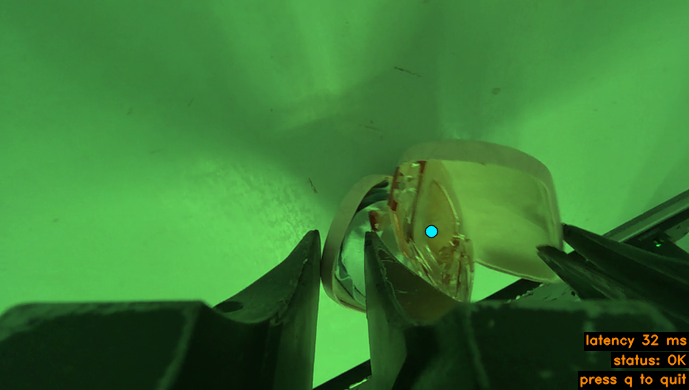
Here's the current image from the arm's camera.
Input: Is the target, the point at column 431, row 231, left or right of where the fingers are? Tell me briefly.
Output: Right, as far as I can tell.
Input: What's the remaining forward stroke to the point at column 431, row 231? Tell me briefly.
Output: 1.5 cm in the pointing direction.
